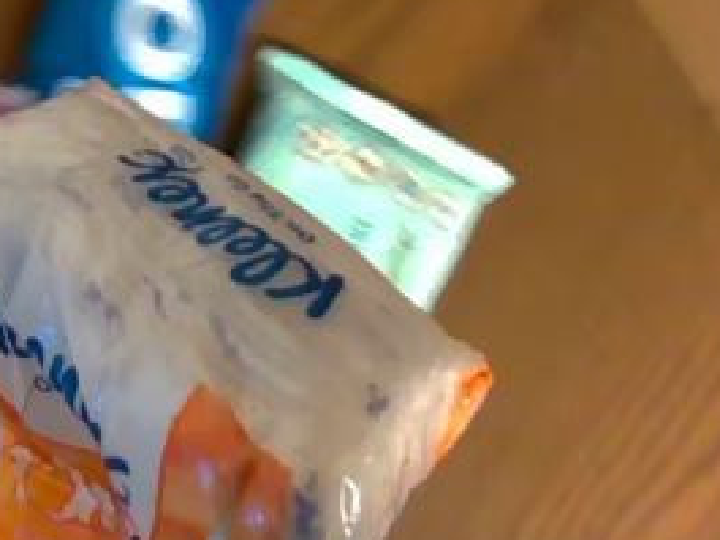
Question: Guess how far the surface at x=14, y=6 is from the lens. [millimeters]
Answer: 245 millimeters

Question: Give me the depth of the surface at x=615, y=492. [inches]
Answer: 13.8 inches

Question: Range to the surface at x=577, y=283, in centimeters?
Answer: 35.0 centimeters

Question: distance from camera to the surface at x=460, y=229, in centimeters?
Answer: 28.5 centimeters

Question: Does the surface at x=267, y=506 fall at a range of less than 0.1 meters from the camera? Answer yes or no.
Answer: yes

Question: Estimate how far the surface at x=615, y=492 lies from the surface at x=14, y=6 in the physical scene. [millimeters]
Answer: 274 millimeters

